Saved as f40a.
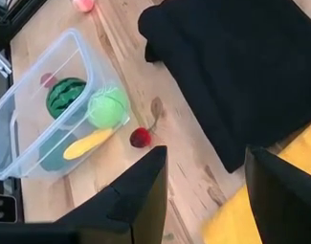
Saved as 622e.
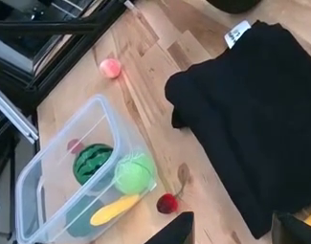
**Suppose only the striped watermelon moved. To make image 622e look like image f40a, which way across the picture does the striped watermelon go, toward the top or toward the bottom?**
toward the top

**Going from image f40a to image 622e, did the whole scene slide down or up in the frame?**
down

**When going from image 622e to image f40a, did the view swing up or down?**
down

